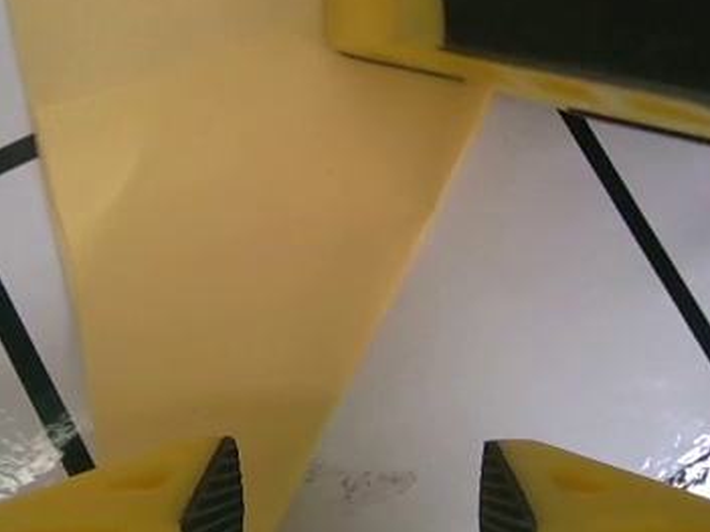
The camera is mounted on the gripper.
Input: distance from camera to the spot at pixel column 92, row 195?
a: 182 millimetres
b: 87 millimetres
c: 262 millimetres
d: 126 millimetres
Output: d
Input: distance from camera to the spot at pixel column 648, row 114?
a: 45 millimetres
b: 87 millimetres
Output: b
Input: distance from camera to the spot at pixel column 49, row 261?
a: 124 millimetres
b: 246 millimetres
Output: a
